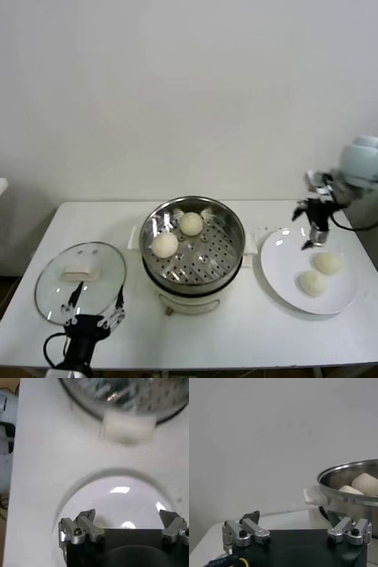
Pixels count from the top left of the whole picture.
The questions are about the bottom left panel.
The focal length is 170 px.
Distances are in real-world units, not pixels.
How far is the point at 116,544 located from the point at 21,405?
1.414ft

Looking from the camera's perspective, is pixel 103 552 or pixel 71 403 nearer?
pixel 103 552

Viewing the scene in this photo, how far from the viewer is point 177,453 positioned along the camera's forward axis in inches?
16.72

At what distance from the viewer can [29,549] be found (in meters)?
0.416

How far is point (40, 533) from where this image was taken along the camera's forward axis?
41.8cm

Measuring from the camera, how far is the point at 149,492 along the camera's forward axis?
414 mm

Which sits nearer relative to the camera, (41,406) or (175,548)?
(175,548)

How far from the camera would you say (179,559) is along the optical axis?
0.389 feet

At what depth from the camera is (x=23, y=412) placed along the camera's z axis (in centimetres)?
44.6

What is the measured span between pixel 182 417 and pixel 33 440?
39.6 centimetres

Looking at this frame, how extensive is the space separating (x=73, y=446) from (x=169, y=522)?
0.312 metres

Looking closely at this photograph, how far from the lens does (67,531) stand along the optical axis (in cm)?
16.2

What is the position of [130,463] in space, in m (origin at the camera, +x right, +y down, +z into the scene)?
(0.093, -0.022, 0.423)

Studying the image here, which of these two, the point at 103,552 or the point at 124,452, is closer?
the point at 103,552

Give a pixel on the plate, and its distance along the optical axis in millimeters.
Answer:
(103, 498), 417 millimeters

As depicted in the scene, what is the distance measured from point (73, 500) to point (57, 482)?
0.060 metres

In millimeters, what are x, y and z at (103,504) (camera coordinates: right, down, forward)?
(22, 78, 416)

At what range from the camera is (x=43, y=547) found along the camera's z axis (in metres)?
0.415
